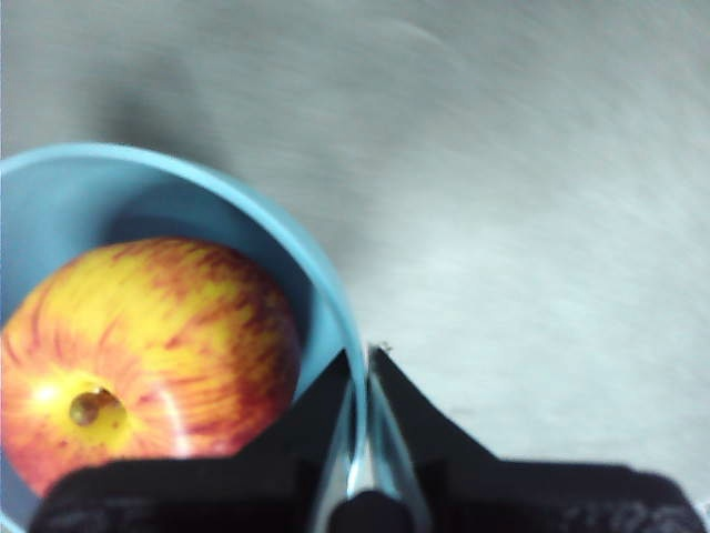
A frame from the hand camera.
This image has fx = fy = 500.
> What's the depth to the blue bowl at (x=133, y=190) in inches?
6
> Estimate, in the real 3D scene, the distance from the spot at pixel (x=283, y=287) to the blue bowl at (x=133, y=190). (Unit: inches)
2
> What depth does the camera see the spot at pixel (x=558, y=260) at in inches?
7
> How far does the spot at pixel (x=558, y=260) sit from the spot at pixel (x=325, y=88) in inches?
4
> Now find how far the spot at pixel (x=568, y=443) is from the spot at pixel (x=541, y=268). (Unit: inches)
3
> Compared with the spot at pixel (x=283, y=287), is the spot at pixel (x=541, y=268) closer to the camera?
Nope
> At what distance from the camera does the spot at pixel (x=568, y=443) appear in inches?
8
> Report the depth value at the spot at pixel (x=534, y=48). (Unit: inches)
7
